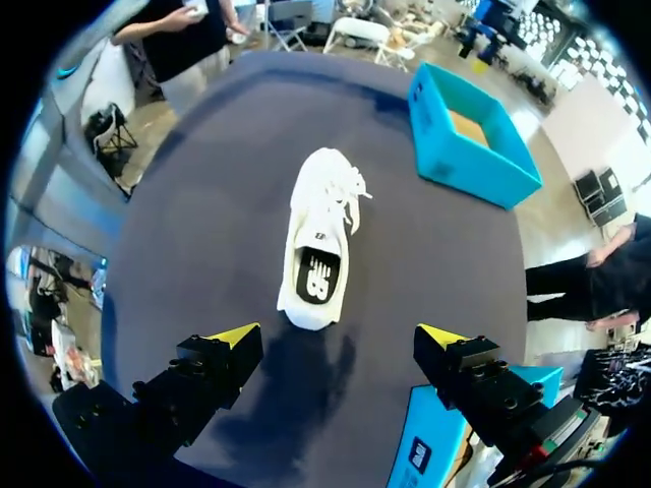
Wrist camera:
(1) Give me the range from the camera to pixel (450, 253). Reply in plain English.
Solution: The z-distance from the camera to pixel (450, 253) is 14.7 in.
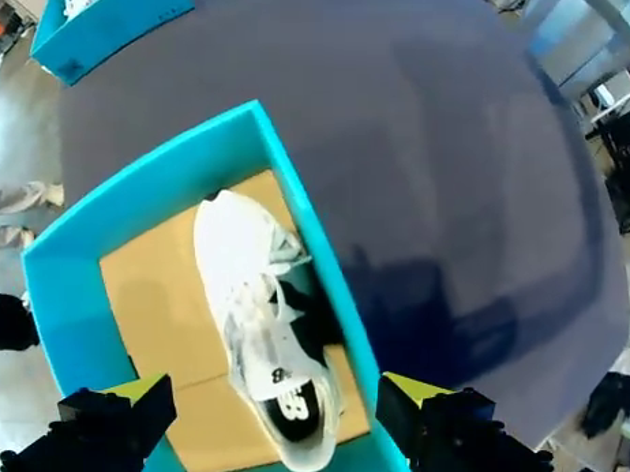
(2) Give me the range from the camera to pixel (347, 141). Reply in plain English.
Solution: The z-distance from the camera to pixel (347, 141) is 14.1 in.
